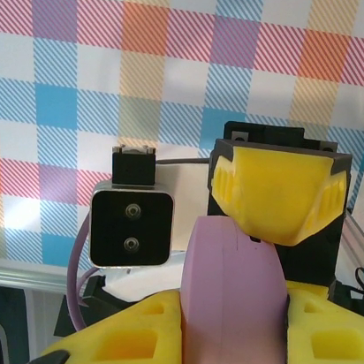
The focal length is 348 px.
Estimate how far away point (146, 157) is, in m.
0.186
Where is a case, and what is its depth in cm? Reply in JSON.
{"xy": [233, 302], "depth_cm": 8.1}
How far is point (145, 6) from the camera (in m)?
0.654
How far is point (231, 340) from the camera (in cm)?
7.7
